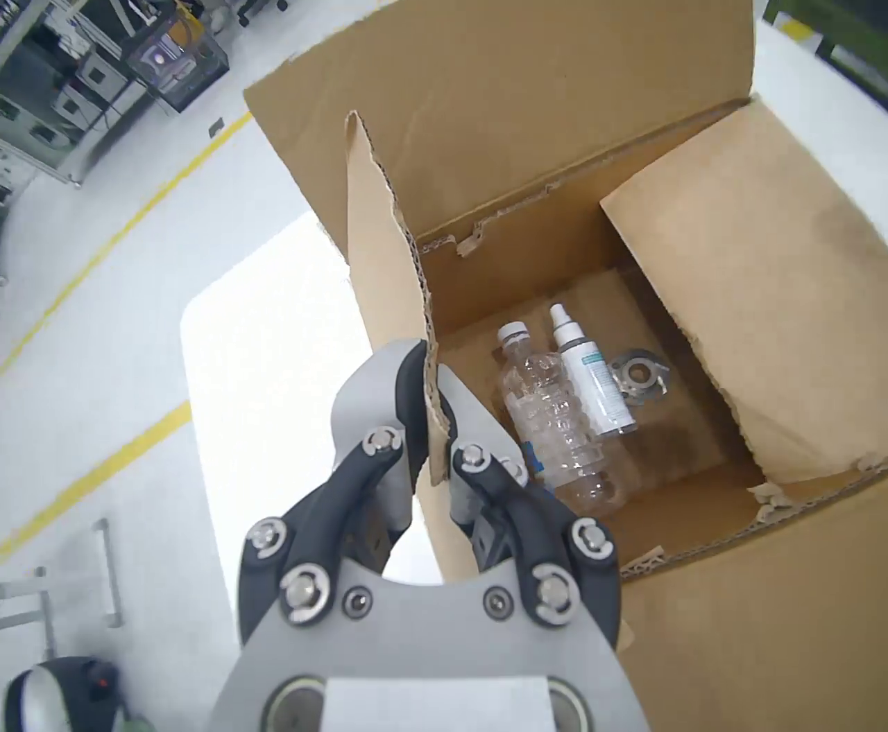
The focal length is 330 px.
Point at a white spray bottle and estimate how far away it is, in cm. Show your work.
Position in the image: (588, 373)
Edge pixels: (570, 378), (605, 361)
Size in the image = √((605 − 570)² + (378 − 361)²) = 39 px
Real size ≈ 3.6 cm
Depth = focal length × real size ÷ size in the image = 330 × 3.6 ÷ 39 = 30.5 cm
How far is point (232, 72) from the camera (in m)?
1.924
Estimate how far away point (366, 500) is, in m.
0.082
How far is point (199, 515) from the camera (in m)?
1.285
